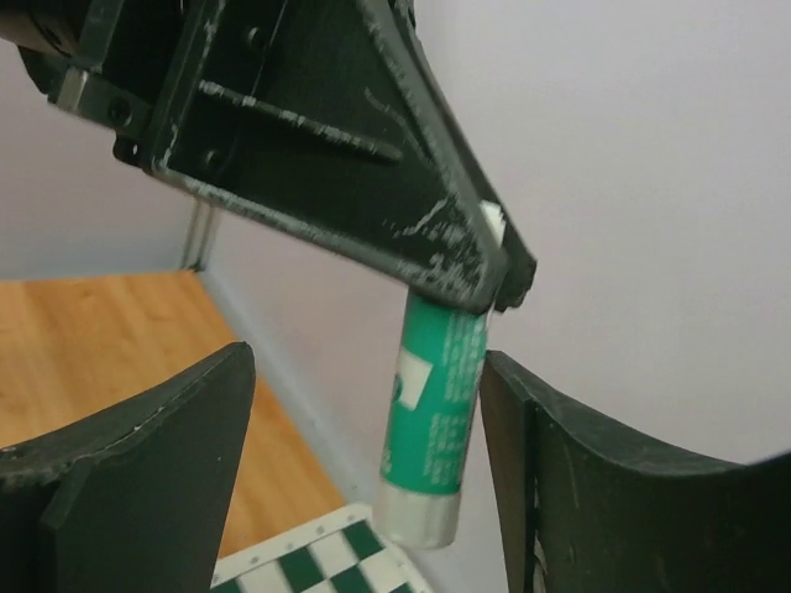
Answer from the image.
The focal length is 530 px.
Input: What distance is the green-and-white glue stick @ column 444, row 332 from the camera at?
a) 3.7 cm
b) 7.6 cm
c) 5.3 cm
d) 11.0 cm
Output: d) 11.0 cm
Input: I'd like to know the width of the green-and-white glue stick @ column 444, row 332.
Output: 1.7 cm
Input: What distance separates the green-and-white glue stick @ column 444, row 332 from the small white cap @ column 415, row 518?
a) 7.6 cm
b) 3.9 cm
Output: b) 3.9 cm
Input: Okay, and how long is the green-and-white glue stick @ column 444, row 332?
a) 1.5 cm
b) 5.1 cm
c) 9.6 cm
d) 2.7 cm
Output: b) 5.1 cm
Input: What's the z-distance of the small white cap @ column 415, row 518 from the camera?
a) 20.5 cm
b) 6.0 cm
c) 11.1 cm
Output: c) 11.1 cm
